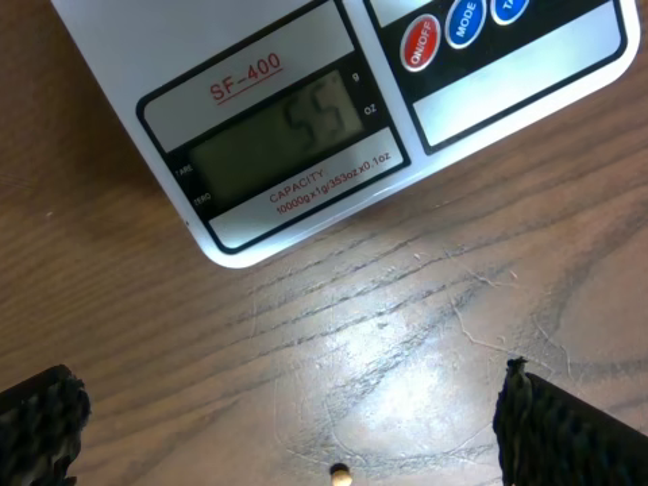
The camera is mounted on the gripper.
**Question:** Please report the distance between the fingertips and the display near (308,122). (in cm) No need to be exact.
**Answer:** 8 centimetres

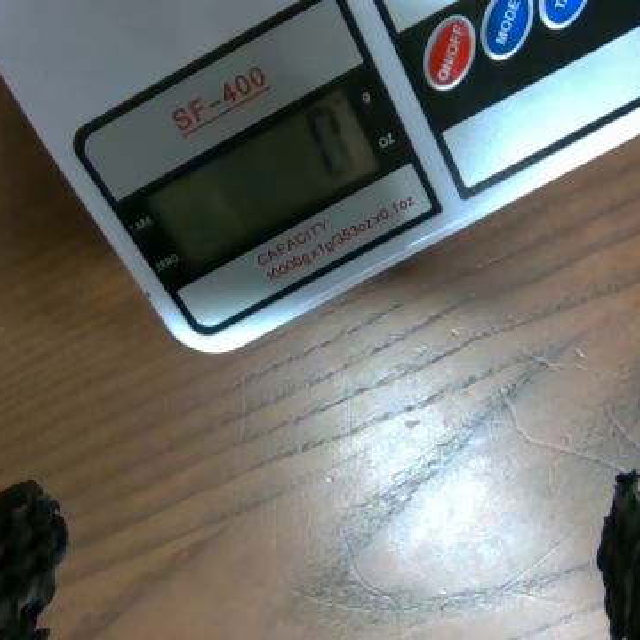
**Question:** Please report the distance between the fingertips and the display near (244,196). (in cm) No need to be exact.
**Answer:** 8 centimetres

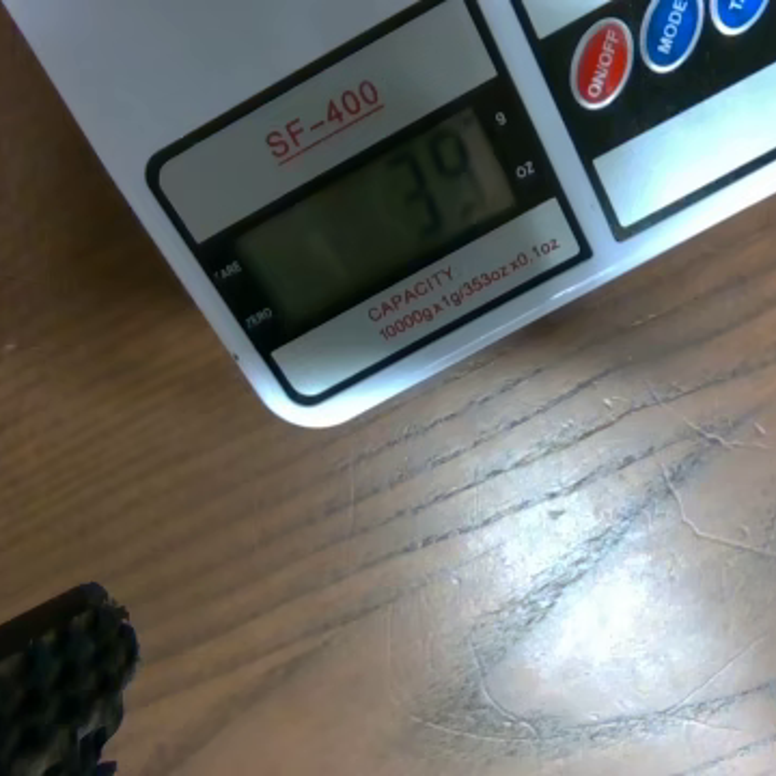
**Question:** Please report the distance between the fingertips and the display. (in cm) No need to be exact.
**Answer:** 8 centimetres

